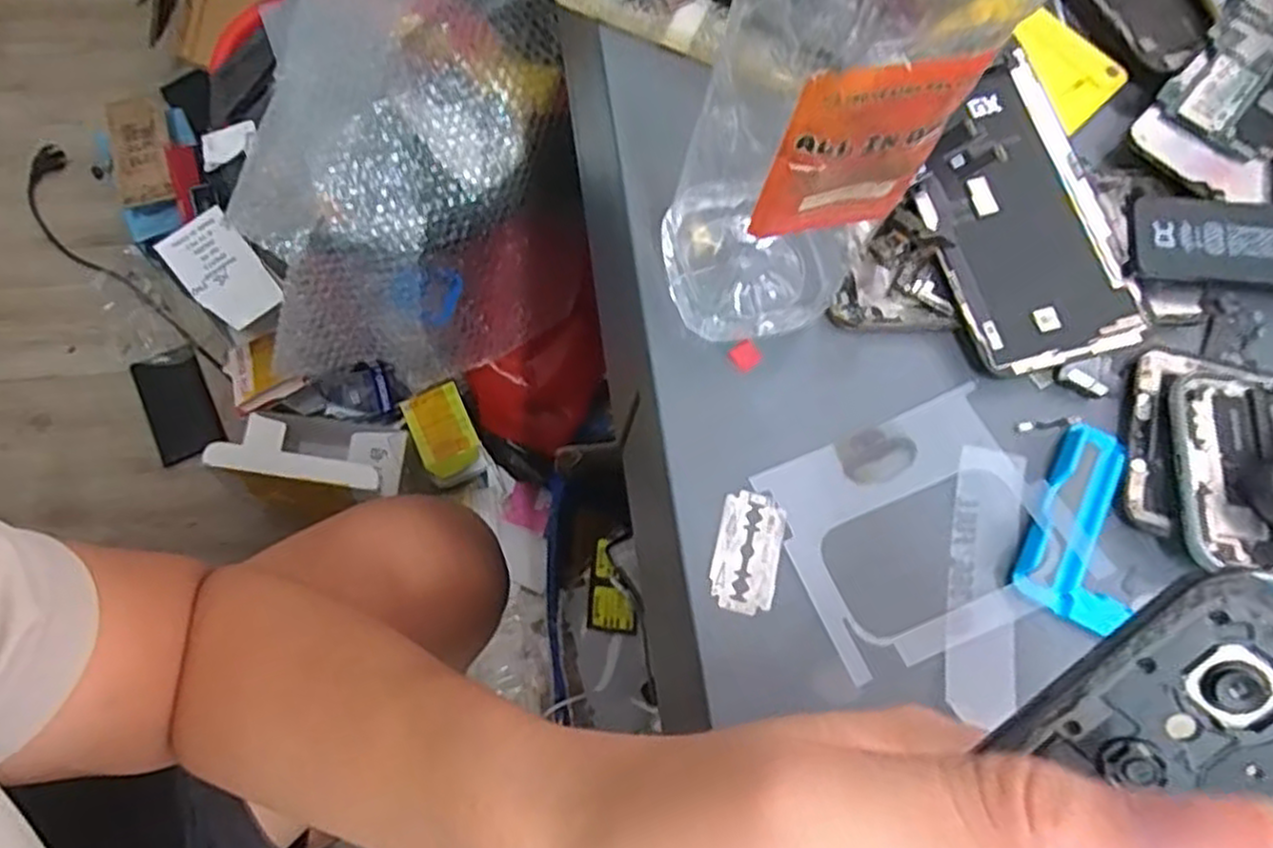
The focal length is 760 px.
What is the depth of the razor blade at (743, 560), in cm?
26.4
